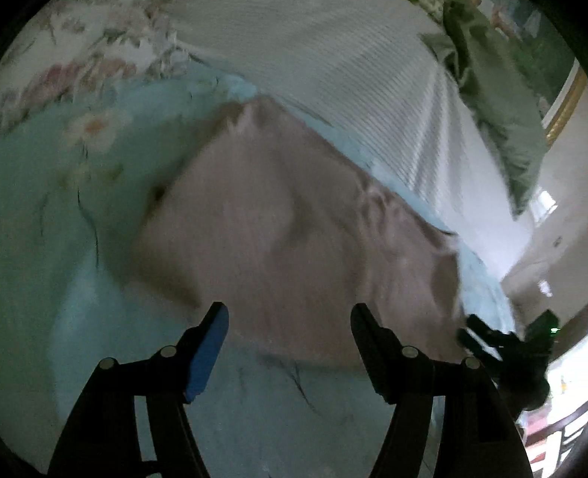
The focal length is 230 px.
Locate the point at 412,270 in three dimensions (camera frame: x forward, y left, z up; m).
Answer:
(0.324, -0.186, -0.049)

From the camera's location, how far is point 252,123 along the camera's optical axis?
0.292 m

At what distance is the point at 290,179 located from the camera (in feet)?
0.910

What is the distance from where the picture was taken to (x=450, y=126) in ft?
1.238

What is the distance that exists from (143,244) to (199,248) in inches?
1.80

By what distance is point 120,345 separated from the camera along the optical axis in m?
0.100

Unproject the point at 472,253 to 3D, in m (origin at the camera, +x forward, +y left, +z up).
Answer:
(0.585, -0.583, -0.041)

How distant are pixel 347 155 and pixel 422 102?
0.211 m

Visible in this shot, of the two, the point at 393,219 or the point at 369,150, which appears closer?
the point at 393,219

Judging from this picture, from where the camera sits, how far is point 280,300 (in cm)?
18.5

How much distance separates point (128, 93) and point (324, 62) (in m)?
0.332

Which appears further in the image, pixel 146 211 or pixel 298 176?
pixel 298 176

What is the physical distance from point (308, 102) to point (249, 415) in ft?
1.548

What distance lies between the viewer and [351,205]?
1.037 feet

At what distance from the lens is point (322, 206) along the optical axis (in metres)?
0.284

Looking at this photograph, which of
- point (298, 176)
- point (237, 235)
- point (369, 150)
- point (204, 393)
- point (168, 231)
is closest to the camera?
point (204, 393)

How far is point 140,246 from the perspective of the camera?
0.143m

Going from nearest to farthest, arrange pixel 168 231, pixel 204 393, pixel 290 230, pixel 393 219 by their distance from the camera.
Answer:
pixel 204 393
pixel 168 231
pixel 290 230
pixel 393 219

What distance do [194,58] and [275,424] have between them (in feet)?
1.847

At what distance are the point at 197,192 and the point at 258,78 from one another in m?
0.315

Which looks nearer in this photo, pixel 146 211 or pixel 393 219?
pixel 146 211

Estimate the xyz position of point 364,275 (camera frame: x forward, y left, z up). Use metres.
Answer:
(0.259, -0.082, -0.042)

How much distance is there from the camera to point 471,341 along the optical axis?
242 mm
